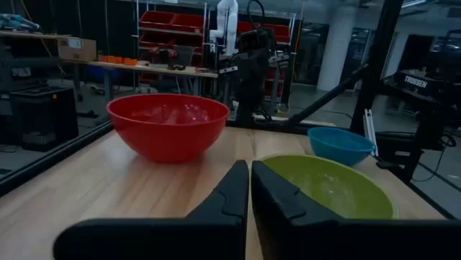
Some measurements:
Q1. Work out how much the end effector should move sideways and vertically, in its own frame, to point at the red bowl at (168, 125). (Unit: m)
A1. It's 0.121 m left and 0.071 m down in the gripper's frame.

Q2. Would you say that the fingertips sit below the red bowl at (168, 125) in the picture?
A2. Yes.

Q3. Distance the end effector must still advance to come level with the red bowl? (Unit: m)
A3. 0.287 m.

